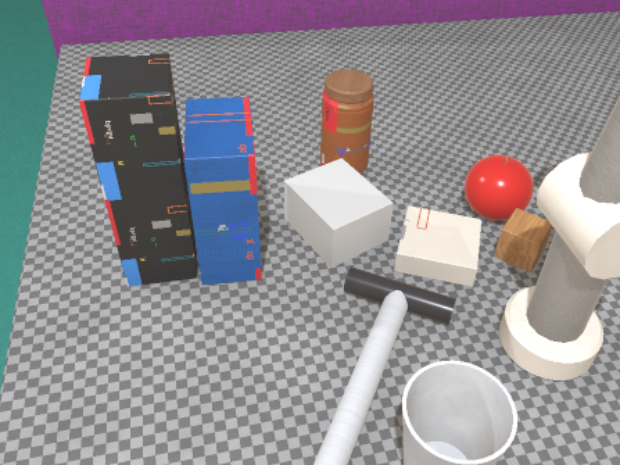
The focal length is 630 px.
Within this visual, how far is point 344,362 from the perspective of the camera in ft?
1.933

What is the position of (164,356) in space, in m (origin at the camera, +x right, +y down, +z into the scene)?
(-0.133, 0.113, 0.594)

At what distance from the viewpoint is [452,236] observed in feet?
2.210

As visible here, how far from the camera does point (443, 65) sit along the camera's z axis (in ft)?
3.307

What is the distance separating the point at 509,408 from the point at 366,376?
0.136 m

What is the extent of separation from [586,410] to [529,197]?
245mm

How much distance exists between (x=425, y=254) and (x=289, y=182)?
167 mm

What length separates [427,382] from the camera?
480 millimetres

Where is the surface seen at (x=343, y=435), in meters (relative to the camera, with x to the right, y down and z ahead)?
(0.027, 0.162, 0.509)

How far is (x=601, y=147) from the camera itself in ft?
1.473

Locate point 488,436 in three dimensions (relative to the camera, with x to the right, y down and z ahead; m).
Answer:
(0.137, 0.156, 0.481)

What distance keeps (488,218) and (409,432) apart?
0.349m

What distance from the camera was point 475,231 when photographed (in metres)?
0.680

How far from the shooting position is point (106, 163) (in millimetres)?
548

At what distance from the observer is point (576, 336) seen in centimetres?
56.2

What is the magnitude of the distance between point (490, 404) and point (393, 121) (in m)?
0.502

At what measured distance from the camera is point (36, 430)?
0.540 m

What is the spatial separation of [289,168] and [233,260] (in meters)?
0.203
